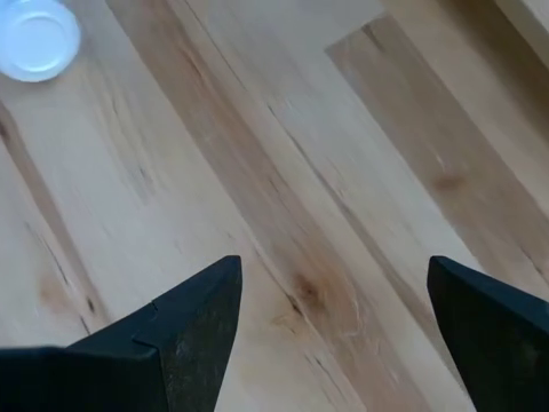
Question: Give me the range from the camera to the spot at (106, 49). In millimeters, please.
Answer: 215

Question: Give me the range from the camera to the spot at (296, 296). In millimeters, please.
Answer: 185

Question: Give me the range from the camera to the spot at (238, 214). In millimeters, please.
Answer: 194

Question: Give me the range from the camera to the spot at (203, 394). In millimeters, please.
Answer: 78

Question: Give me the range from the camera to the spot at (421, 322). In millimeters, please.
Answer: 177

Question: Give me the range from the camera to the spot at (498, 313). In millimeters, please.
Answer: 70

